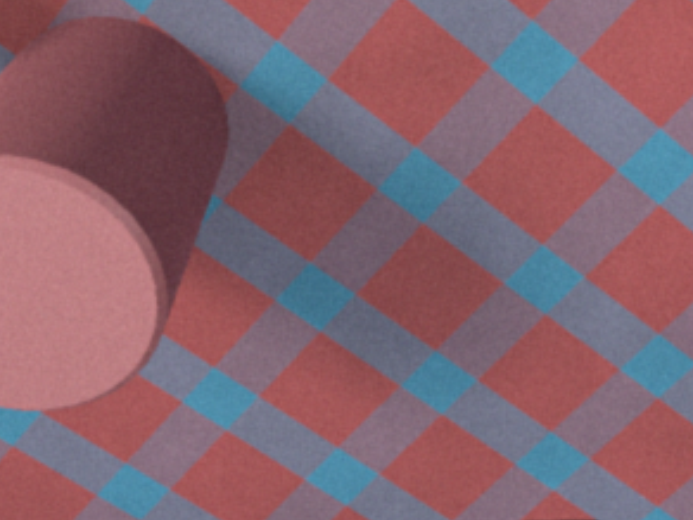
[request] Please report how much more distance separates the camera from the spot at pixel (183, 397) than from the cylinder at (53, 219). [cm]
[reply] It's 9.0 centimetres farther away.
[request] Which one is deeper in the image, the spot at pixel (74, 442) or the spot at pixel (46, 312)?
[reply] The spot at pixel (74, 442) is further.
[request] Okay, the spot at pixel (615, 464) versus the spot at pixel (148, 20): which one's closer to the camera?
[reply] Going with the spot at pixel (148, 20).
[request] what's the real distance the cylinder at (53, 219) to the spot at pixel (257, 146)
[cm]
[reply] About 6.6 centimetres apart.
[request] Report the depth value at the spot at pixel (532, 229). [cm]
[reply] Somewhere near 22.8 centimetres.
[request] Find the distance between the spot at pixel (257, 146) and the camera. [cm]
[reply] Its depth is about 22.3 centimetres.
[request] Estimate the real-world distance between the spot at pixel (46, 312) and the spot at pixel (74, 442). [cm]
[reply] My estimate is 9.7 centimetres.
